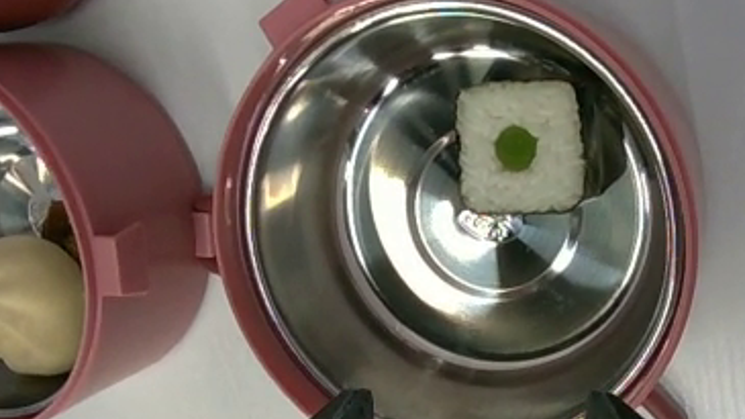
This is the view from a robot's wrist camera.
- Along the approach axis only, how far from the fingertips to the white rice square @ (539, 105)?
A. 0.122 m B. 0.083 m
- A. 0.122 m
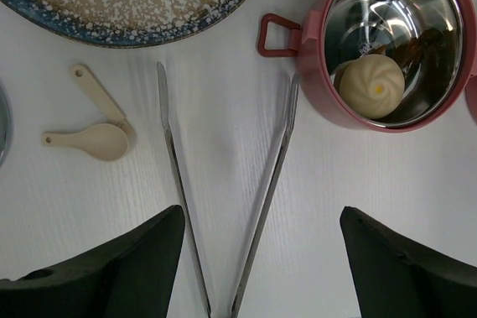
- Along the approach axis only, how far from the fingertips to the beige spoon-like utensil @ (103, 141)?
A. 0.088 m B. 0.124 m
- B. 0.124 m
